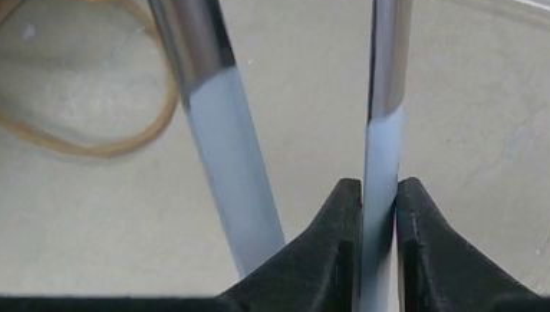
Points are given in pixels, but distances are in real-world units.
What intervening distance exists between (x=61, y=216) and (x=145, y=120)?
63mm

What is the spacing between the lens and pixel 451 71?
329 millimetres

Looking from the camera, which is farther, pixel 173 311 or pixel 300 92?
pixel 300 92

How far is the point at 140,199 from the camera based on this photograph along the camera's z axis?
0.334 metres

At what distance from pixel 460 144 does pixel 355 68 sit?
71 millimetres

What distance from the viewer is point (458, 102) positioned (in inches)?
12.98

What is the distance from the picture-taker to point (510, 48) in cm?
32.8

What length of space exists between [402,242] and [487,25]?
0.250 meters

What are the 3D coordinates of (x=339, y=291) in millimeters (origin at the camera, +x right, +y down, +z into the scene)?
(10, 20, 92)

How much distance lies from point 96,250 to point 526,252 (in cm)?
22.8

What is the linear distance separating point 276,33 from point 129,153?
97mm

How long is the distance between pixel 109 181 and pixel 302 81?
110 mm

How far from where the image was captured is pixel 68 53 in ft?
1.092

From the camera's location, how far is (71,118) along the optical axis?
0.334 metres

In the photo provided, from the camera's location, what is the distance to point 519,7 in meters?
0.327

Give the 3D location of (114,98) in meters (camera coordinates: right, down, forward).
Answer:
(-0.080, -0.030, 0.333)

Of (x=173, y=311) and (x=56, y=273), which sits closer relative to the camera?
(x=173, y=311)

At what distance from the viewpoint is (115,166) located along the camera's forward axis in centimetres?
33.4

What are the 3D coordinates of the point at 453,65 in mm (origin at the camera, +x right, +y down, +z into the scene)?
(98, -50, 329)

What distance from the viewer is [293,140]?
13.07 inches
